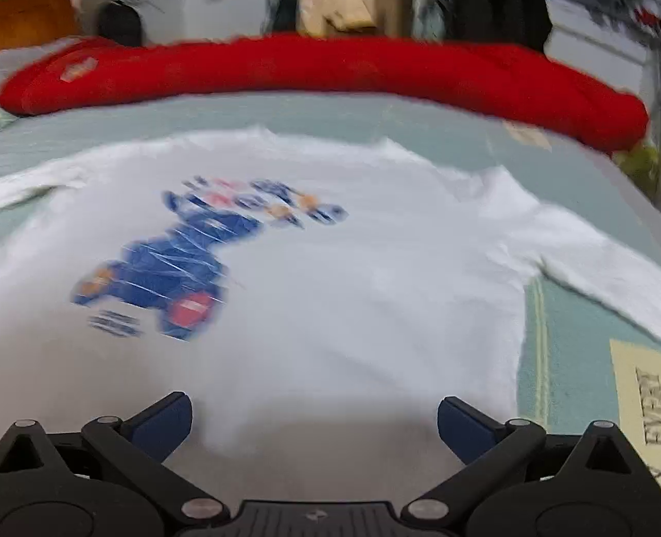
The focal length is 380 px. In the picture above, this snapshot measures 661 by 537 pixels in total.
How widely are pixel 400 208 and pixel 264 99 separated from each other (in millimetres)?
481

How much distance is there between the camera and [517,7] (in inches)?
55.31

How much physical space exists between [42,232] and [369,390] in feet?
0.982

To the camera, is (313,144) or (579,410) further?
(313,144)

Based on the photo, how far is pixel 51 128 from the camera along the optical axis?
655 mm

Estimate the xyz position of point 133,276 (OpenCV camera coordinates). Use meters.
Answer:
(-0.122, 0.003, 0.216)

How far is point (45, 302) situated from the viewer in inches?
7.72

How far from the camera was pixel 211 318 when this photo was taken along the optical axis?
19.2 centimetres

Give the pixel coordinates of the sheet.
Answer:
(660, 419)

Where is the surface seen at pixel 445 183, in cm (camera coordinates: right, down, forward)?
(10.5, -7.9, 33.5)

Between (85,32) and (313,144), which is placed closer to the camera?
(313,144)

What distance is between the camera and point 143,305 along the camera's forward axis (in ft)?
0.645

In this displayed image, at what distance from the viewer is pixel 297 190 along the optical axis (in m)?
0.306

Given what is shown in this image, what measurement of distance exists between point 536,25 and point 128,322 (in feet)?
7.040

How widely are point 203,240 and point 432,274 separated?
0.150 meters

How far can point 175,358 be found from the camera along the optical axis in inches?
6.69

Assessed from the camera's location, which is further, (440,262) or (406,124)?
(406,124)

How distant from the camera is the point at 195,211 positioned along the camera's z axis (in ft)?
0.910
